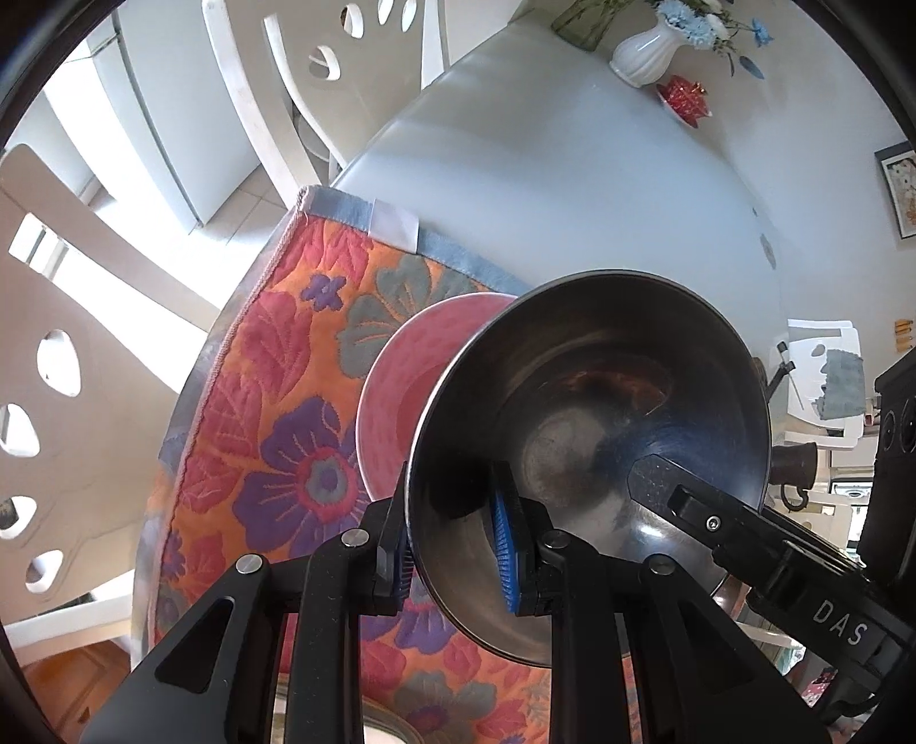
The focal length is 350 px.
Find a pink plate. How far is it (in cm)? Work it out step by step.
Location: (415, 357)
Edges: (359, 465), (466, 294)
Size in the image = √((466 - 359)² + (465 - 294)²) = 202 px
True size ≈ 9.1 cm
Depth = focal length × true size / size in the image = 350 × 9.1 / 202 = 15.8 cm
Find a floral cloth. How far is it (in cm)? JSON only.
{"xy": [268, 479], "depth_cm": 17.4}
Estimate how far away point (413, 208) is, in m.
0.233
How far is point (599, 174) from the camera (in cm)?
30.8
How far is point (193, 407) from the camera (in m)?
0.167
